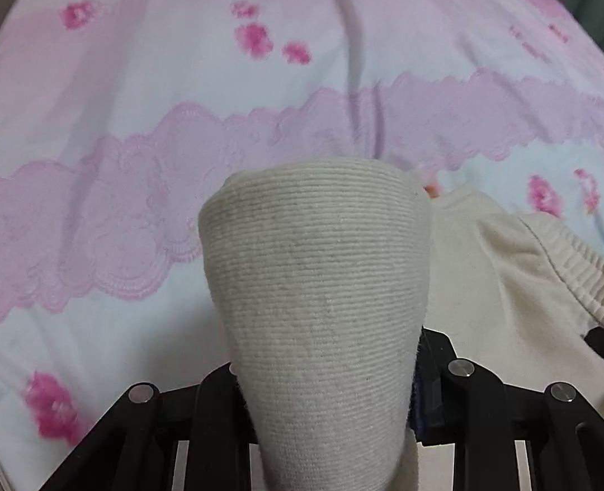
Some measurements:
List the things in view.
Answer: Cream fabric, floral sheet, black gripper
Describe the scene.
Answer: A black gripper is at a piece of cream ribbed fabric that rises up in front of the camera. More cream cloth lies to the right. Underneath is a white and pink sheet with a floral and lace-like pattern.
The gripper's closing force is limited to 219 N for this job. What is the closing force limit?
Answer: The closing force limit is 219 N.
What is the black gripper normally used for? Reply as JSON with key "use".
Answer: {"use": "grasping and holding objects"}
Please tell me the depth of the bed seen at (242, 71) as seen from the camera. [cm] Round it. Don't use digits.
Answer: twenty-nine centimetres
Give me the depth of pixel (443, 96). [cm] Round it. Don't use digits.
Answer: thirty-seven centimetres
